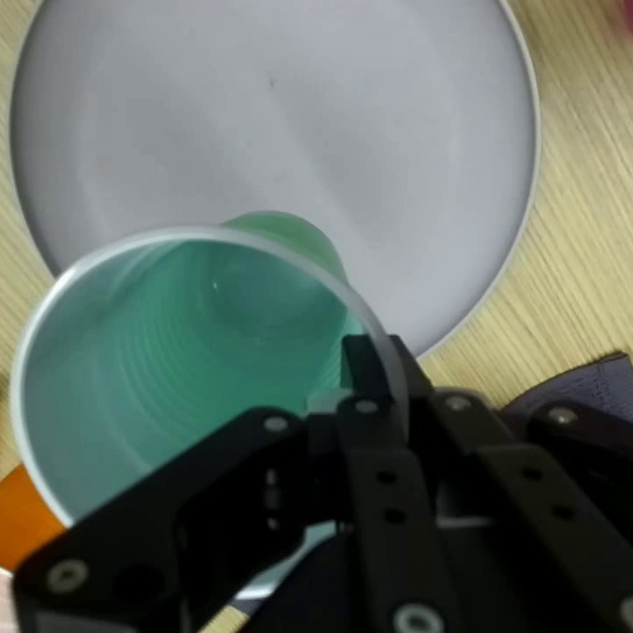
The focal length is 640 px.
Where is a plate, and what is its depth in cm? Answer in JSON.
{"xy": [332, 111], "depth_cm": 31.7}
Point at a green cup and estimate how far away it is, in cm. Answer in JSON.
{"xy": [187, 328], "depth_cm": 22.9}
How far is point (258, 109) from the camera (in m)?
0.322
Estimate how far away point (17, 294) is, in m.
0.384
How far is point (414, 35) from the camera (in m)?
0.298
